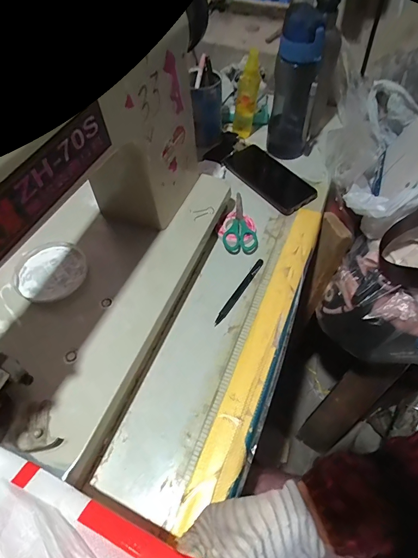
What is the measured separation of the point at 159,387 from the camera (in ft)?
1.39

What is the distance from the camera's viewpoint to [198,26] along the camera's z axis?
16.73 inches

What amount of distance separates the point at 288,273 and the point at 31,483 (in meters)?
0.39

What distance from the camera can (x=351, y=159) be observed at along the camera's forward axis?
0.60m

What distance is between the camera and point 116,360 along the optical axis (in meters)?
0.39

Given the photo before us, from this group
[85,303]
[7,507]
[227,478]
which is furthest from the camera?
[85,303]

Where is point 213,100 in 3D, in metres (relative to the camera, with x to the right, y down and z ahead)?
(0.008, -0.311, 0.619)

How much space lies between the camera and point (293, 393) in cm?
113.2

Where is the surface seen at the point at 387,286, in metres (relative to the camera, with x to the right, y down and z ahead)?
(0.294, 0.013, 0.564)

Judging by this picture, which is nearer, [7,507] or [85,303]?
[7,507]

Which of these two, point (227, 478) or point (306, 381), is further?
point (306, 381)

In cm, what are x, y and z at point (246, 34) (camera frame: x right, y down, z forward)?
(8.2, -53.5, 78.0)

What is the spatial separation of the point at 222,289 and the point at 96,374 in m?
0.20

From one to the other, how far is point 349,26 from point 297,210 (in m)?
0.36

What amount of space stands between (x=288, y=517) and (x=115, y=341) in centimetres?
24.8

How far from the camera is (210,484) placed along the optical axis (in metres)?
0.36

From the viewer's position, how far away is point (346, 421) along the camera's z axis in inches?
34.71

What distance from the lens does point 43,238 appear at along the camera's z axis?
50.3 cm

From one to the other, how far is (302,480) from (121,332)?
24.6cm

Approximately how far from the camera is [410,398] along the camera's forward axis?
2.627ft

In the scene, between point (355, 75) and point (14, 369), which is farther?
point (355, 75)

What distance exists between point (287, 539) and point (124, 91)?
1.345 ft

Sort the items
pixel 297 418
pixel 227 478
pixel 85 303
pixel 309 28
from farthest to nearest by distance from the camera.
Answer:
pixel 297 418
pixel 309 28
pixel 85 303
pixel 227 478
